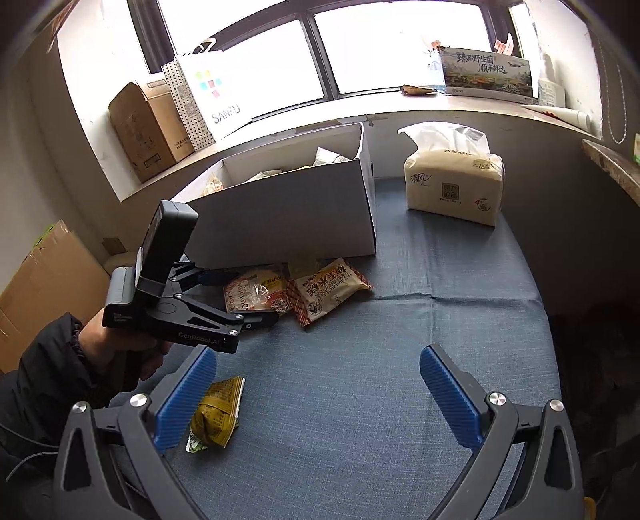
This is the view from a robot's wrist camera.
- Between the brown carton at x=145, y=120 and the white cardboard box at x=319, y=212, which is at greater depth?
- The brown carton.
- Please estimate the real-world length of the beige packet at x=314, y=295, taking its longest visible dimension.
- 77 mm.
